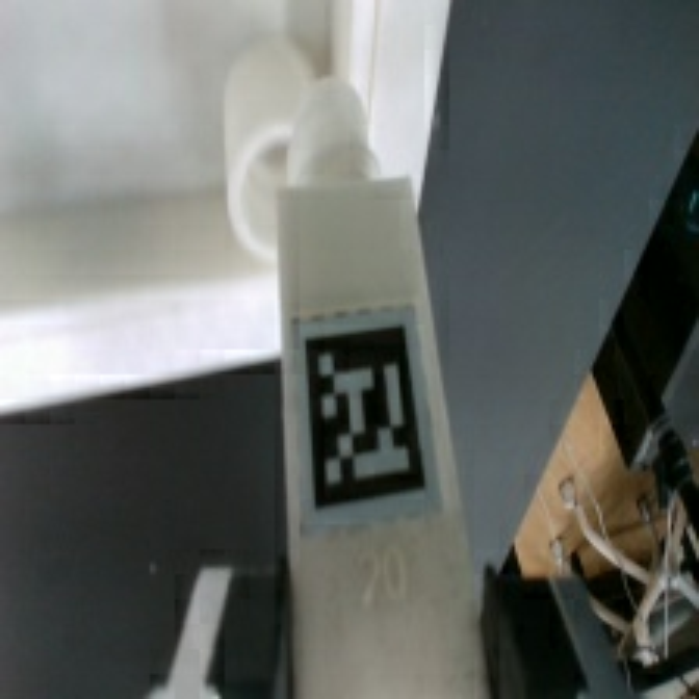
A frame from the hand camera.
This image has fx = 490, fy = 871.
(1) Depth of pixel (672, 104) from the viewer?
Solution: About 22.1 centimetres.
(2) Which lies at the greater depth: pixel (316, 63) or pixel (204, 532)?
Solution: Pixel (204, 532).
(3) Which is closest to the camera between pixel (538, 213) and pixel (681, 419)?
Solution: Pixel (538, 213).
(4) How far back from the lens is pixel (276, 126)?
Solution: About 14.4 centimetres.
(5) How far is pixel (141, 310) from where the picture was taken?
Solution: About 16.3 centimetres.
